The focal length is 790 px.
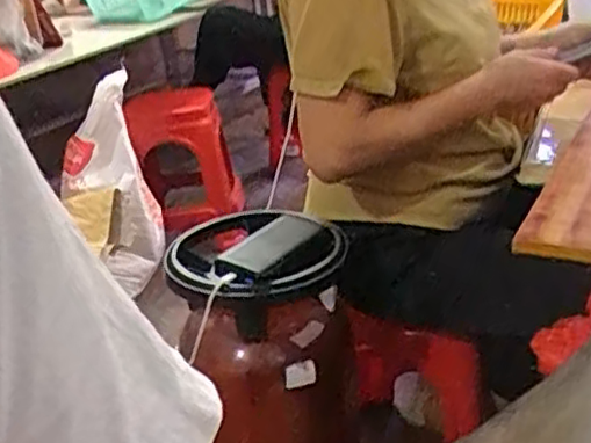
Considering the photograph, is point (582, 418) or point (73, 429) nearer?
point (73, 429)

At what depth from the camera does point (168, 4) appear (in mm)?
2237

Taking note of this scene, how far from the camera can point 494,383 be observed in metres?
1.19

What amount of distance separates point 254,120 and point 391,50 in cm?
202.6

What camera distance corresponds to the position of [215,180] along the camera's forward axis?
7.324ft

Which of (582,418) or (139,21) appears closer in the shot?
(582,418)

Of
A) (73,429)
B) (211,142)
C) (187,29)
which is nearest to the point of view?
(73,429)

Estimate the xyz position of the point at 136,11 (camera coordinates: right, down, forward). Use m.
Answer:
(-0.457, -0.605, 2.275)

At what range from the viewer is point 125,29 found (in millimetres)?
2284

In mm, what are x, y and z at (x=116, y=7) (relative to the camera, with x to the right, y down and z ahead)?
(-522, -625, 2312)

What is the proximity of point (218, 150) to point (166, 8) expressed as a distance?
422mm

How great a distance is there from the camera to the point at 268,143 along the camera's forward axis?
9.573ft

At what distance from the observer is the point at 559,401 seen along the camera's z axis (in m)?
0.68

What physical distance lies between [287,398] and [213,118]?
1.46m

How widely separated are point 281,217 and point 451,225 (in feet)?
0.74

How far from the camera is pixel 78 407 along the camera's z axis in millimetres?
218

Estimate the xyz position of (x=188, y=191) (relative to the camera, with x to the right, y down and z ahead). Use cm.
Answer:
(-31.0, -8.6, 229.9)

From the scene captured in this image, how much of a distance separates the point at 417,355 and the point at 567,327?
0.49 m

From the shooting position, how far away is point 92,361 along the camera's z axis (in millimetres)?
227

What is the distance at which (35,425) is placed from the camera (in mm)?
206

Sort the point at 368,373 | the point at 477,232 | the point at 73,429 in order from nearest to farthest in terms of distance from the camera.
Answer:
1. the point at 73,429
2. the point at 477,232
3. the point at 368,373

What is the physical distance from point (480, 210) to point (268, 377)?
1.158 feet

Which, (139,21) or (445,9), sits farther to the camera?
(139,21)
